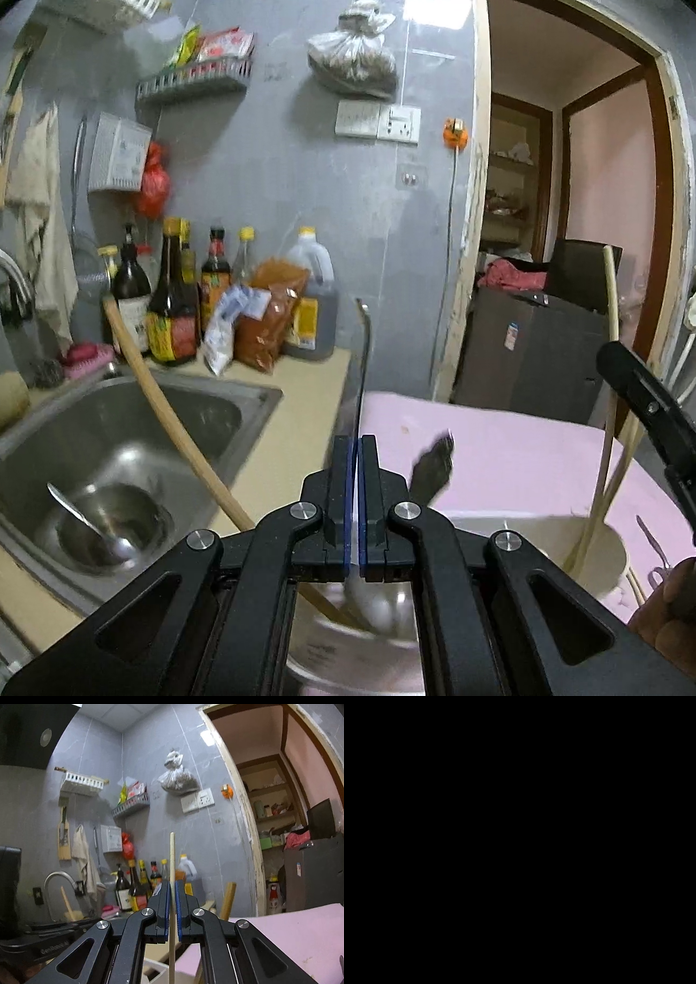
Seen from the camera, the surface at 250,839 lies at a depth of 58cm.
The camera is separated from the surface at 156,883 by 75cm.
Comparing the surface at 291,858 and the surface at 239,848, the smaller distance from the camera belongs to the surface at 239,848.
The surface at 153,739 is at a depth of 88cm.
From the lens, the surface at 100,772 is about 86cm away.
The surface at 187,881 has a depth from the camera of 63cm.
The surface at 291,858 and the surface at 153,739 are 145cm apart.
